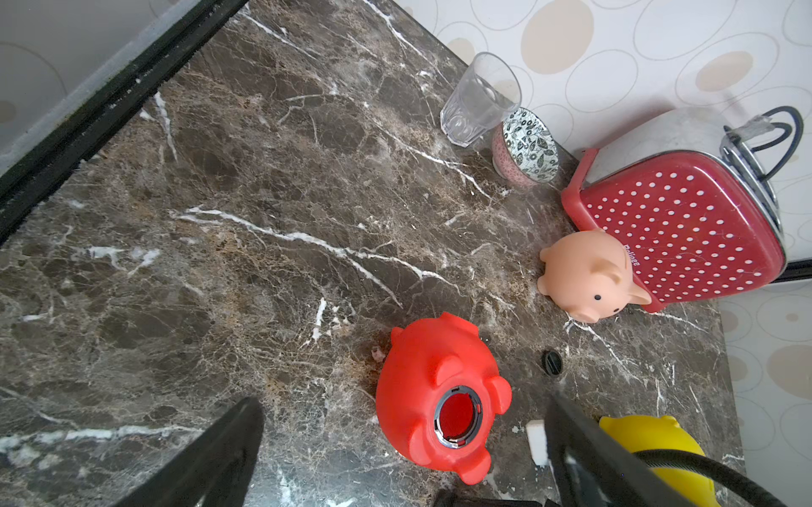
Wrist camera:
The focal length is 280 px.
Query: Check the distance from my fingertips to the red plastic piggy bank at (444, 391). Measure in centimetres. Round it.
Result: 13
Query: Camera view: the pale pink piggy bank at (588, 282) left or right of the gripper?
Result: right
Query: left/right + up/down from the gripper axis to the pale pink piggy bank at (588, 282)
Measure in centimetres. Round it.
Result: right by 24, then down by 11
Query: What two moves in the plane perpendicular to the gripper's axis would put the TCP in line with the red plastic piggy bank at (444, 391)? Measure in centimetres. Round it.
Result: right by 3, then down by 10
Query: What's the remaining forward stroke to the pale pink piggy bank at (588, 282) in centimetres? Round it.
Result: 25
